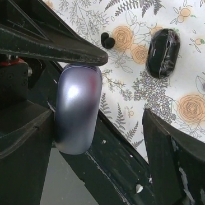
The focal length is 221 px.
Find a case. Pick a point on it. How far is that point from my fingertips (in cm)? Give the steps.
Where the fingertips would meet: pixel (99, 115), depth ≈ 14.9 cm
Case: pixel (79, 108), depth ≈ 12.9 cm
Forward = object depth - fingertip depth = 12.9 - 14.9 = -2.0 cm
Right of the fingertips ≈ -1.1 cm
Down from the fingertips ≈ -0.7 cm
Straight-line distance = √(forward² + right² + down²) = √((-2.0)² + (-1.1)² + (-0.7)²) = 2.4 cm
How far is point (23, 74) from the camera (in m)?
0.197
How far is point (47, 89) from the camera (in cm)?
44.1
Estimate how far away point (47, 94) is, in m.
0.441
